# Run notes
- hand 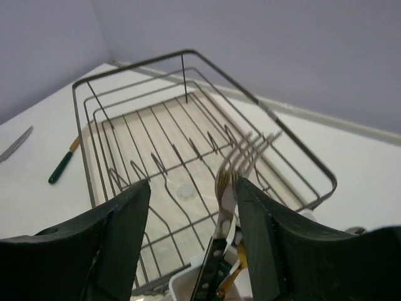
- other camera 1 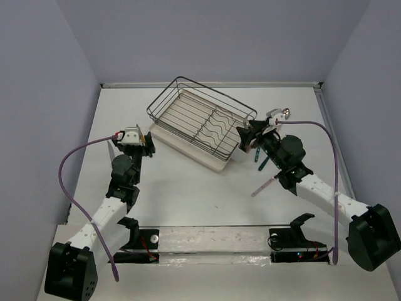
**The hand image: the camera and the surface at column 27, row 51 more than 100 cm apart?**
nope

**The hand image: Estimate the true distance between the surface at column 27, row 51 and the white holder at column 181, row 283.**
72.2 cm

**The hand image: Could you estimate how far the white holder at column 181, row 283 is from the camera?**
21.2 cm

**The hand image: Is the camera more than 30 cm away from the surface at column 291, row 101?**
yep

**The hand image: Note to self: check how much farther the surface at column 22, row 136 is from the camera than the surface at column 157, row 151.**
10.9 cm

